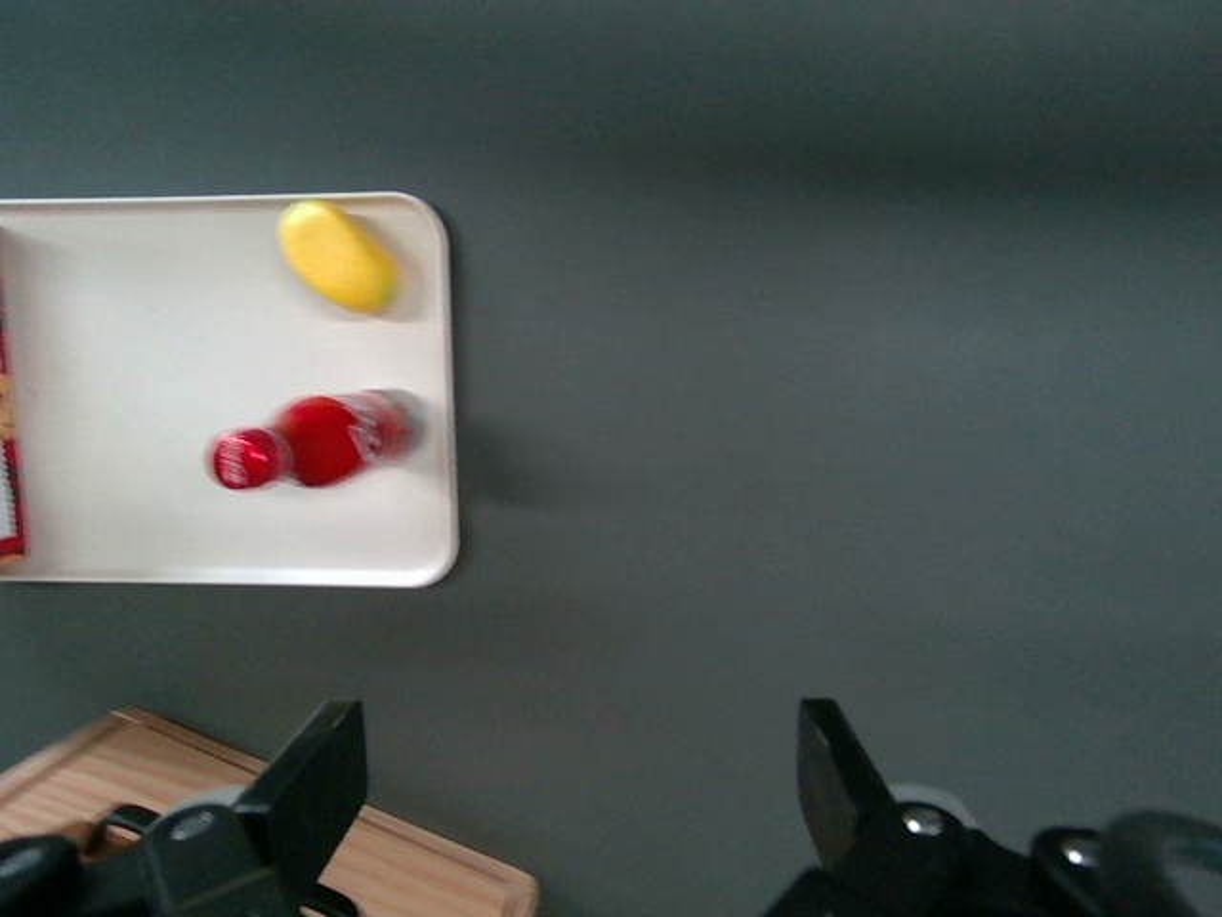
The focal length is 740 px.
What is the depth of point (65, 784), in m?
0.464
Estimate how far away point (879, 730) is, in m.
0.522
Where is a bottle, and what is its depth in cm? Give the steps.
Position in the image: (325, 438)
Opposite edges: (299, 399), (328, 485)
Apparent span = √((328 − 299)² + (485 − 399)²) = 91 px
True span ≈ 4.8 cm
Depth = focal length × true span ÷ apparent span = 740 × 4.8 ÷ 91 = 39.0 cm
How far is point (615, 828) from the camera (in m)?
0.541
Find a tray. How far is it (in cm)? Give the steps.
Position in the image: (163, 325)
Opposite edges: (14, 389), (451, 389)
Apparent span = 451 − 14 = 437 px
True span ≈ 31.3 cm
Depth = focal length × true span ÷ apparent span = 740 × 31.3 ÷ 437 = 53.0 cm
